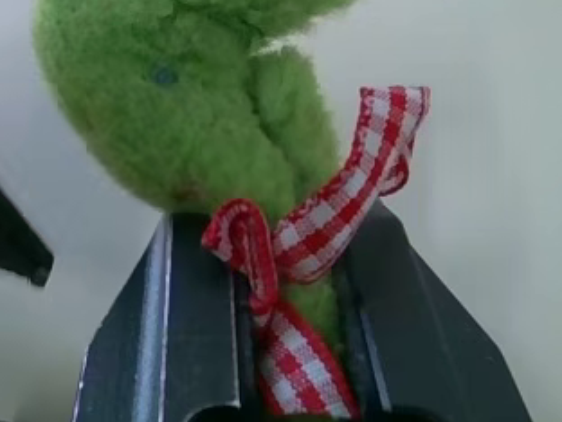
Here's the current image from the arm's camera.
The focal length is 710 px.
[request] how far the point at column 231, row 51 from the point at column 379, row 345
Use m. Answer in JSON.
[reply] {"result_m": 0.036}
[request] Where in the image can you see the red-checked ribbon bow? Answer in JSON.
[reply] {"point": [319, 233]}
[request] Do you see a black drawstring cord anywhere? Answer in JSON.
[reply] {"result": false}
